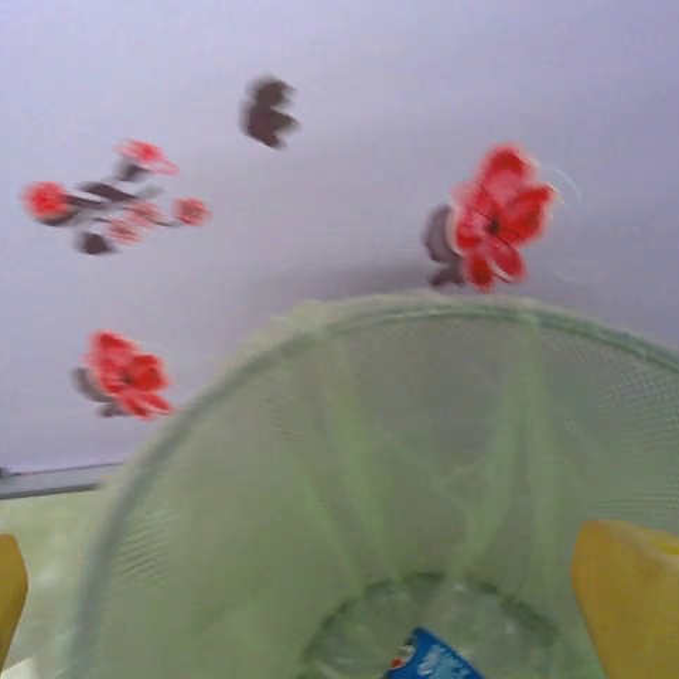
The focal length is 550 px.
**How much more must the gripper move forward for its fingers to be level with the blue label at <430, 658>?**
~16.2 centimeters.

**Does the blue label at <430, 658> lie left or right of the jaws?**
Right.

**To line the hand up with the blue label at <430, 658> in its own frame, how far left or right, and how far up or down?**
Right 9.1 centimeters / down 25.8 centimeters.

